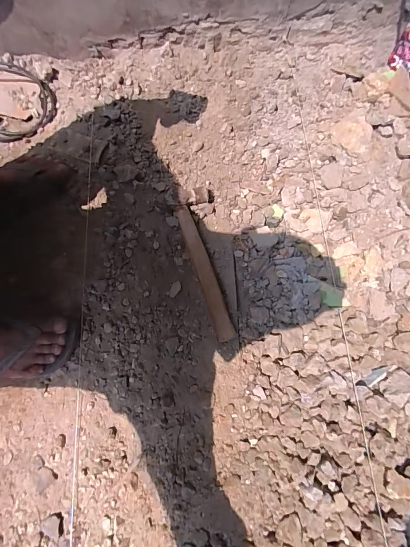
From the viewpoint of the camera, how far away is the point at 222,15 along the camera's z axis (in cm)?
63.5

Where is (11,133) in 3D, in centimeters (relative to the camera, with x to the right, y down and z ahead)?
(-44.1, -31.9, 65.2)

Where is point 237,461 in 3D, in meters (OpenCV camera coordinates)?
(0.053, 0.307, 0.475)

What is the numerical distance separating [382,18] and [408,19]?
59 millimetres

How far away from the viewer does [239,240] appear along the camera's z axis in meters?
0.60

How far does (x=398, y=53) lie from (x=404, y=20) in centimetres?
7.7

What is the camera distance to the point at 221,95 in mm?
689

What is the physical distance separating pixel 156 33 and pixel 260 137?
0.34 m

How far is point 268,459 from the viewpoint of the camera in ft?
1.57

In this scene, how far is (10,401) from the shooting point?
50.5 centimetres

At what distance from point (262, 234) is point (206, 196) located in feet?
0.45

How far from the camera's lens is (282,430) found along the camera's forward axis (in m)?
0.50

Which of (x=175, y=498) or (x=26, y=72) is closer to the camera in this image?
(x=175, y=498)

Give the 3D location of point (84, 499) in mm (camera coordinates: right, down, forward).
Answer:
(-192, 359, 461)

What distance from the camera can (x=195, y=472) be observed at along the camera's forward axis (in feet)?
1.56

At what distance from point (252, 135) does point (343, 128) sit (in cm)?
19.7

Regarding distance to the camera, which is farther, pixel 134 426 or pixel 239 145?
pixel 239 145

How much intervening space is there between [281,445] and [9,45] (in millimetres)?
1023

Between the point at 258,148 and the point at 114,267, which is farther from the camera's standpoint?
the point at 258,148

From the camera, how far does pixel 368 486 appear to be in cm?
46.7

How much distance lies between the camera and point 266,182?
25.60 inches
